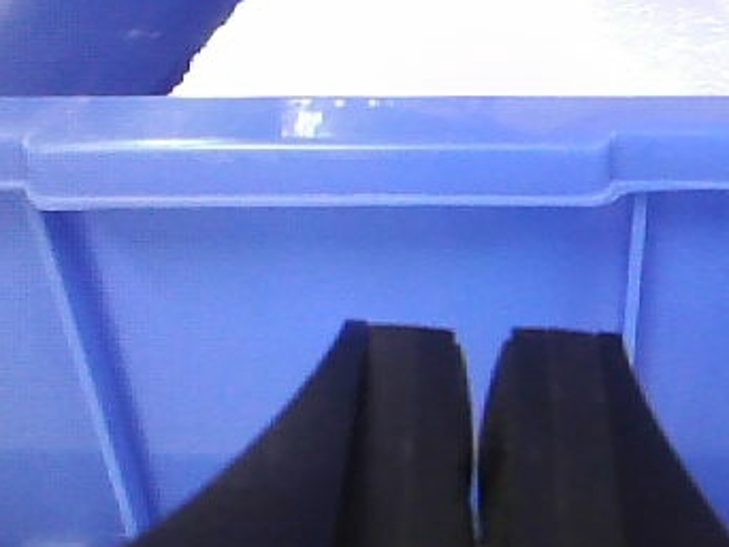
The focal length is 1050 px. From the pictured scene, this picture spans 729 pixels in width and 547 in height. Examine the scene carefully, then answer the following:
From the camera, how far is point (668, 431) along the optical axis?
0.936ft

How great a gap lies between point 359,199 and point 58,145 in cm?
6.2

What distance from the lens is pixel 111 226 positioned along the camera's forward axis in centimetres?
24.9

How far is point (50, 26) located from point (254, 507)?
0.387 m

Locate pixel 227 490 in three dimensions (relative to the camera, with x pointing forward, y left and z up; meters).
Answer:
(0.086, 0.011, -0.017)

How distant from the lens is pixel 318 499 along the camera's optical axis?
0.085m

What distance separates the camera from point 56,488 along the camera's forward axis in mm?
313

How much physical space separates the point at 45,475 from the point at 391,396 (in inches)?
9.04

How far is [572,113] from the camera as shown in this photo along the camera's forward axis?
0.214 m

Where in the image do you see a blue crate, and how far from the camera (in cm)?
[455,130], 21.2 cm

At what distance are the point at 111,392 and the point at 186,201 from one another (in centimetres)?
8.2

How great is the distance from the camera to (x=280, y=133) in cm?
21.5

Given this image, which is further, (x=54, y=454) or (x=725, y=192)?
(x=54, y=454)

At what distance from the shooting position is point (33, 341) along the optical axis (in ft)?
0.911

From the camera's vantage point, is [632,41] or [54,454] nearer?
[54,454]

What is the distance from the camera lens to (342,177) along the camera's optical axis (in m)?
0.213

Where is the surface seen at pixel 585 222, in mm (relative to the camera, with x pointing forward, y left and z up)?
(234, -50, 11)
